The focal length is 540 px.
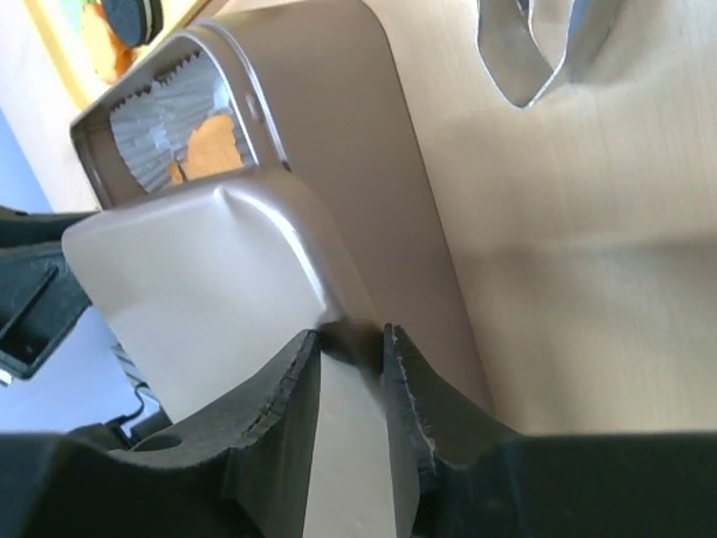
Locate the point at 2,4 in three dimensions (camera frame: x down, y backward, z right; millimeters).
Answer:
(-228, -470, -308)

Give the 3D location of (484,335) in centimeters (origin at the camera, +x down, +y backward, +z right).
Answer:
(2.4, -19.8, 4.6)

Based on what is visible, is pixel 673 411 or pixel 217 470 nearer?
pixel 217 470

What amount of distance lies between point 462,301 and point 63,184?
0.554m

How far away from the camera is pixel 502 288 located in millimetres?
181

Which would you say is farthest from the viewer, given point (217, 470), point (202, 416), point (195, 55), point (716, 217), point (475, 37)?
point (195, 55)

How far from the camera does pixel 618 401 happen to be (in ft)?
0.540

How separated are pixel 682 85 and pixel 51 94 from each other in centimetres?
51.8

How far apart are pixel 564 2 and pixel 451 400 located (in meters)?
0.096

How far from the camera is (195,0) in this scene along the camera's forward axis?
0.737 feet

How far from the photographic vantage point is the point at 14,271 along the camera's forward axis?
0.886 feet

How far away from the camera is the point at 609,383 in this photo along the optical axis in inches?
6.47

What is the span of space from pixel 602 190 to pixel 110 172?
0.822ft

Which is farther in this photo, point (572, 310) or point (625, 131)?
point (572, 310)

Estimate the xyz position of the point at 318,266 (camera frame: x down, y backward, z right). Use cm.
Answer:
(-0.1, -13.8, -1.0)

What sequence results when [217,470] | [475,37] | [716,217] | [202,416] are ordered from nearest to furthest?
[217,470] < [202,416] < [716,217] < [475,37]

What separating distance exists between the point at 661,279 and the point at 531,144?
0.161 ft

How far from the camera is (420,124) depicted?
0.576 feet

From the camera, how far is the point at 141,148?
28.6cm

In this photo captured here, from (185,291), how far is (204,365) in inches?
1.51

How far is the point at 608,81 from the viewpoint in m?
0.126

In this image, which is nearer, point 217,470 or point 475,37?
point 217,470

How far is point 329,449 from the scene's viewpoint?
18.0 cm
